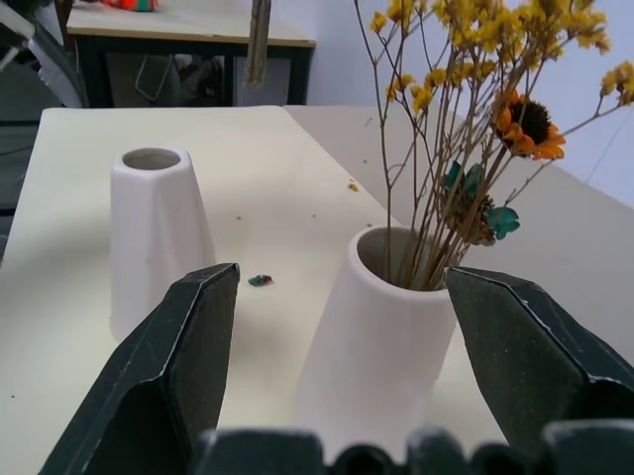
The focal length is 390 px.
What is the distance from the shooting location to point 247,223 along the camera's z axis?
45.0cm

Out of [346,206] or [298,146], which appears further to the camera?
[298,146]

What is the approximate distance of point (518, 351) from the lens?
7.2 cm

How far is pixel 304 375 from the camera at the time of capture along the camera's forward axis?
23.6cm

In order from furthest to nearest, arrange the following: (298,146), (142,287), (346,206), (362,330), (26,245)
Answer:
(298,146), (346,206), (26,245), (142,287), (362,330)

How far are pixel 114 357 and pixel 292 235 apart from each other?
38.4 centimetres

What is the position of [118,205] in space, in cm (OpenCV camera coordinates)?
(-10.9, -1.8, 21.9)

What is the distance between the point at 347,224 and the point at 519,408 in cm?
41.2

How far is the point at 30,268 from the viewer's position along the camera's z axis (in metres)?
0.349

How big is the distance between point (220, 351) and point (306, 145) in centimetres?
61.2

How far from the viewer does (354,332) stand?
19.0 centimetres

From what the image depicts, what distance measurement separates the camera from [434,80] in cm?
16.7

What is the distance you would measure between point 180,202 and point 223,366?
0.527 feet

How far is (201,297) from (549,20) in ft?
0.468

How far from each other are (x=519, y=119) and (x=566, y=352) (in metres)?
0.120

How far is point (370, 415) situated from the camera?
0.659ft

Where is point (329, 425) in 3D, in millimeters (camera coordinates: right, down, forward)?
(9, 102, 212)

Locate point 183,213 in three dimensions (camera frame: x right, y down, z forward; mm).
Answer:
(-76, -14, 230)

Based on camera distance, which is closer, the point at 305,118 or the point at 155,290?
the point at 155,290

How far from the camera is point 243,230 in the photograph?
438 millimetres

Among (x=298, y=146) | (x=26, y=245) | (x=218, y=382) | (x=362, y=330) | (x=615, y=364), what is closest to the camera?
(x=615, y=364)

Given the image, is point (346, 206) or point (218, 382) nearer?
point (218, 382)

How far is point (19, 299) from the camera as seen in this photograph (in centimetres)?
31.9
